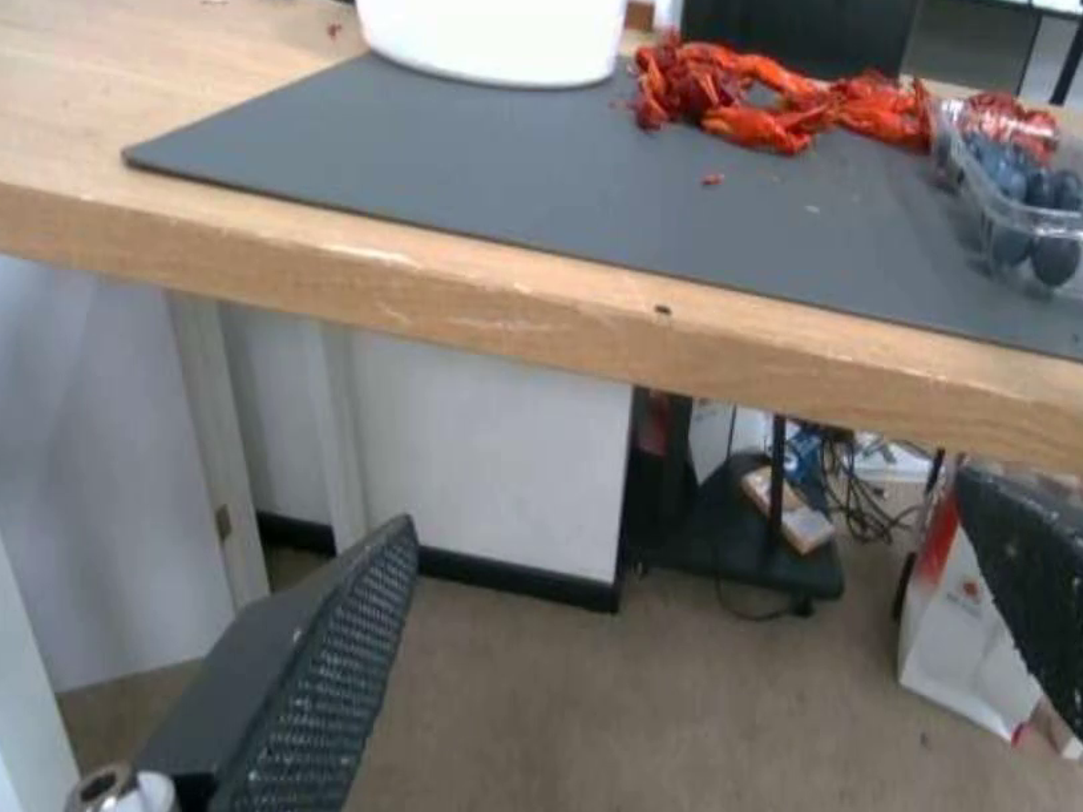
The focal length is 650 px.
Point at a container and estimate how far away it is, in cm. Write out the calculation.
Position in the image: (537, 29)
Opposite edges: (363, 29), (621, 29)
Size in pixels = 621 - 363 = 258 px
Physical size ≈ 17.8 cm
Distance from the camera = focal length * physical size / size in pixels = 650 * 17.8 / 258 = 44.8 cm
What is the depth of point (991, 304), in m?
0.275
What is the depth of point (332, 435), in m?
0.982
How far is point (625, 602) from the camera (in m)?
1.227
